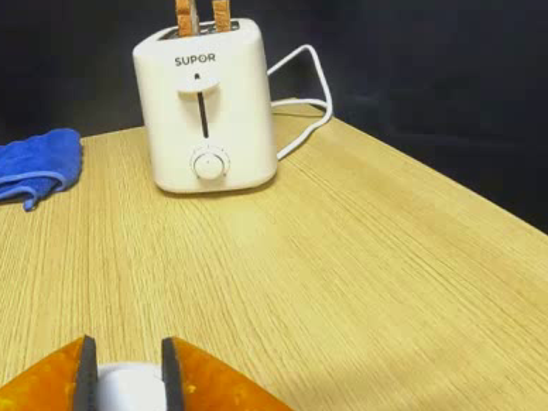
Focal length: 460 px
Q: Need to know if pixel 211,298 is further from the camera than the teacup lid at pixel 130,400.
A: Yep
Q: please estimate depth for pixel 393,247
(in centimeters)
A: 32.9 centimeters
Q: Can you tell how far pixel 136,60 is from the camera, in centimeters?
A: 38.1 centimeters
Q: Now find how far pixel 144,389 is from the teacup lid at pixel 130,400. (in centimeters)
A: 0.7 centimeters
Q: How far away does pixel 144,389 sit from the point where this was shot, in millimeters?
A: 127 millimeters
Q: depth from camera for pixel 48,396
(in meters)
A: 0.103 meters
